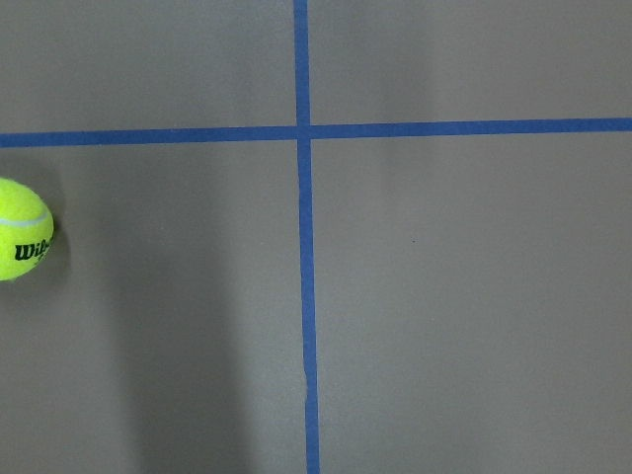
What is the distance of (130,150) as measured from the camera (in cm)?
33.4

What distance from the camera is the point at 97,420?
34.9cm

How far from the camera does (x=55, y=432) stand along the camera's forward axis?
34.8 cm

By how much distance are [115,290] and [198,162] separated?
115 mm

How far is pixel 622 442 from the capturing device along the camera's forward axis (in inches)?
14.42

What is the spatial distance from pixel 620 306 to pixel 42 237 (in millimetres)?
426

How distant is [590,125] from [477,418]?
0.792ft

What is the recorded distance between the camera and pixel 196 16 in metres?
0.33

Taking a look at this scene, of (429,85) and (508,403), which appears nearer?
(429,85)

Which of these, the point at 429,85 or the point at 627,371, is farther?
the point at 627,371

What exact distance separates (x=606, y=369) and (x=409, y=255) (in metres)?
0.18

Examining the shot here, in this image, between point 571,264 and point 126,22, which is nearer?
point 126,22

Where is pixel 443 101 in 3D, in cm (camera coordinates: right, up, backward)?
(9.5, 10.0, -33.8)

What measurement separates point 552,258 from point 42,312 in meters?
0.39

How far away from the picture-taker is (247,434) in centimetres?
35.4

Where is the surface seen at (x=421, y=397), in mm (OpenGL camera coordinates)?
(82, -127, -357)

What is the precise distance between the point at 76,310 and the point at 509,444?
352 millimetres

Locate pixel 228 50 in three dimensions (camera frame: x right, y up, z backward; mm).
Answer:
(-63, 134, -330)

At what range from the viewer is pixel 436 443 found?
36.0cm

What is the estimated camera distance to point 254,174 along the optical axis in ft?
1.11

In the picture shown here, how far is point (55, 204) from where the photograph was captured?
33.5 cm
